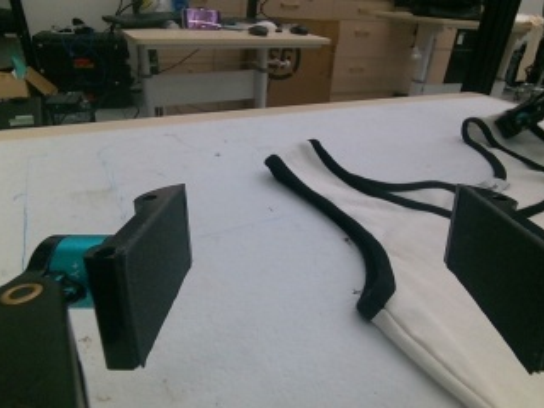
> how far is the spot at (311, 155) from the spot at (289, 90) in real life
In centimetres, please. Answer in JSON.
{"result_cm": 207}
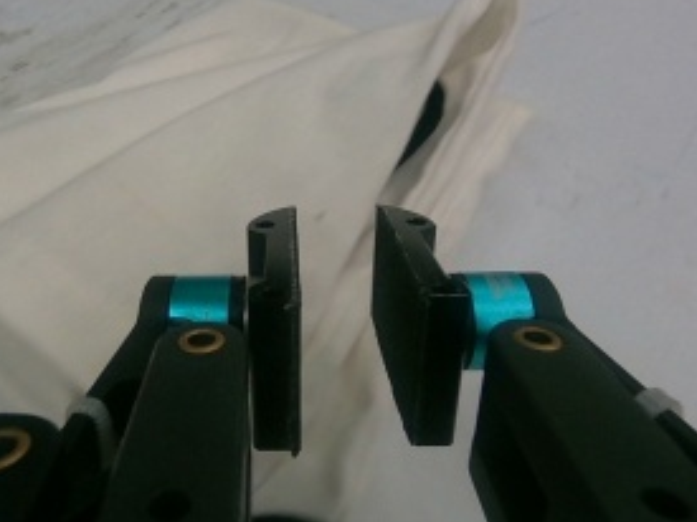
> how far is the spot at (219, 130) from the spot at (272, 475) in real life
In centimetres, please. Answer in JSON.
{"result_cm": 13}
